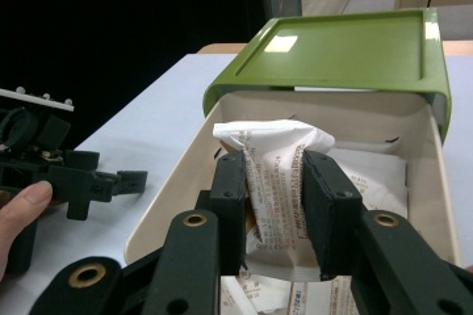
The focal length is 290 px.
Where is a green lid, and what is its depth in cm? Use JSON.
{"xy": [365, 50], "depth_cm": 19.5}
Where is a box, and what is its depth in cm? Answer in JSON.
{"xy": [390, 104], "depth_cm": 17.2}
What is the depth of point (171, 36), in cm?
129.9
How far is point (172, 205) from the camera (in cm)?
16.1
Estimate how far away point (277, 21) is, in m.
0.261
